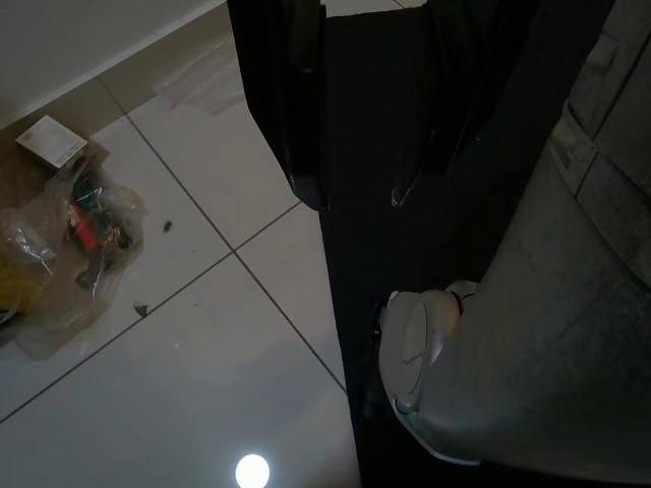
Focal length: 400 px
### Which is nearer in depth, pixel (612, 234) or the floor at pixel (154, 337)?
pixel (612, 234)

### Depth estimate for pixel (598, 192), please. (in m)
0.11 m

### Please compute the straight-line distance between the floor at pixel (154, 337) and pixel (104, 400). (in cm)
11 cm

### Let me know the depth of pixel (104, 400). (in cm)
57 cm

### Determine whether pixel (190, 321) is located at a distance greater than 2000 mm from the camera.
no

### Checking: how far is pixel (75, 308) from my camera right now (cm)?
60 cm

